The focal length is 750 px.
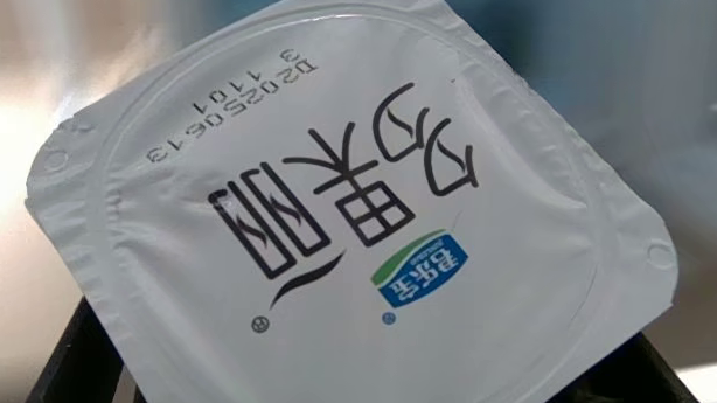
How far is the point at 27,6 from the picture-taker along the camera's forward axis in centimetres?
101.3

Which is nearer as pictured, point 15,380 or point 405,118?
point 405,118

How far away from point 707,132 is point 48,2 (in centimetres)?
66.0

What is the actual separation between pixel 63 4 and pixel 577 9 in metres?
0.535

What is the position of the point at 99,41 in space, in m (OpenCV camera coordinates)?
(-0.363, -0.224, 1.044)

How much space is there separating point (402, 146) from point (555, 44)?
61.8cm

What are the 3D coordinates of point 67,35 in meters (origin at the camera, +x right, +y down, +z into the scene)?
(-0.327, -0.186, 0.830)

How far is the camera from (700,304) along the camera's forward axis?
560 mm

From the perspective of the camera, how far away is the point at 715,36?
21.25 inches

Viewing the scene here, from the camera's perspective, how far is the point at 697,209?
556 millimetres

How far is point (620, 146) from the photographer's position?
62.8cm

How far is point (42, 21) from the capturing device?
3.382 ft

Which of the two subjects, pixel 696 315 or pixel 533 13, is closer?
pixel 696 315

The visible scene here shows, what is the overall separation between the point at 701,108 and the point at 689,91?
14 mm

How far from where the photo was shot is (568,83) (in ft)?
2.218

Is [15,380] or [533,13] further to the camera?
[533,13]

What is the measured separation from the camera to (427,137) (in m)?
0.101
